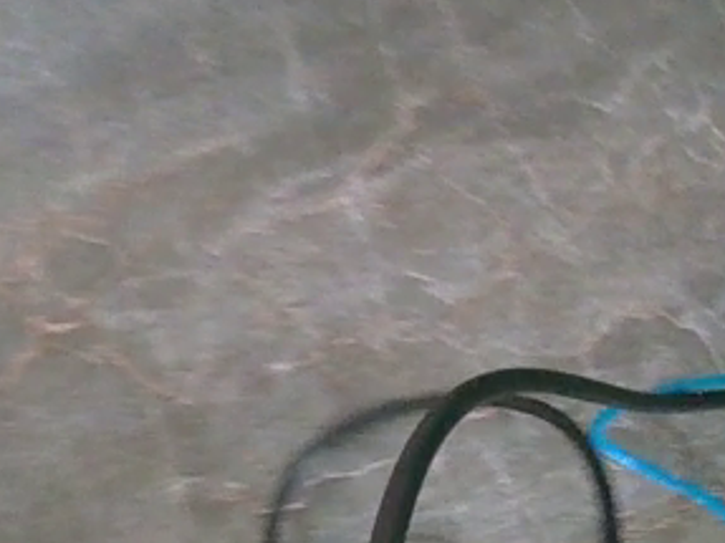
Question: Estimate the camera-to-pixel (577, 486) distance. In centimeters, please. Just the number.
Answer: 19.0

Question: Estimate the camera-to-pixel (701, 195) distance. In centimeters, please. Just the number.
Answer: 18.3

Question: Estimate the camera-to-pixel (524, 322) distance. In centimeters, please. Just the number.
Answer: 19.5

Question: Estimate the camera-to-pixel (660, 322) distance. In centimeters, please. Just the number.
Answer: 18.5

